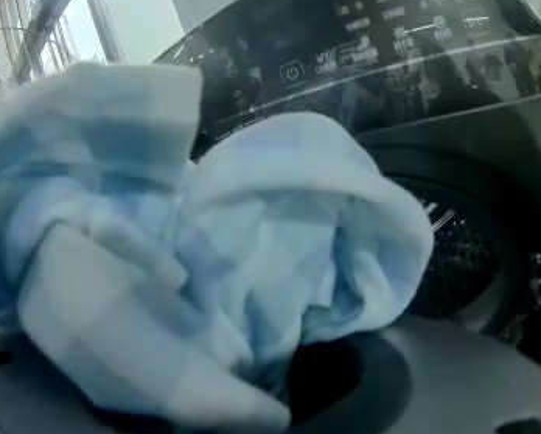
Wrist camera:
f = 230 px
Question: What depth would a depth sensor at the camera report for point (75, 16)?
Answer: approximately 1.193 m

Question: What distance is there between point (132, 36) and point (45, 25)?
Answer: approximately 1.490 m

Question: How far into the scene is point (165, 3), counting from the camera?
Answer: approximately 1.006 m

